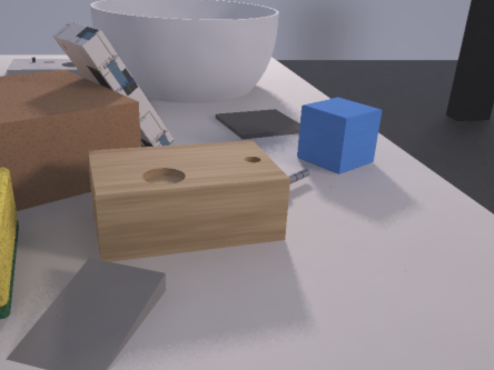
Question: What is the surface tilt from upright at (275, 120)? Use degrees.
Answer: 90

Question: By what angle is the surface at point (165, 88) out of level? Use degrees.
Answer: 59

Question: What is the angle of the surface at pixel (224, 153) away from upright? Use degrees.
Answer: 90

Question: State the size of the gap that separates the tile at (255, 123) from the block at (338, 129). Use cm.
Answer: 4

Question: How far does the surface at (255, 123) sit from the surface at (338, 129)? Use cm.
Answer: 13

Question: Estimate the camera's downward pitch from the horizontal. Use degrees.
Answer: 24

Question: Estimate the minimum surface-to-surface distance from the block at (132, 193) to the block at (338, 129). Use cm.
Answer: 8

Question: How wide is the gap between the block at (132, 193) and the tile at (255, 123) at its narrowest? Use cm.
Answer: 12

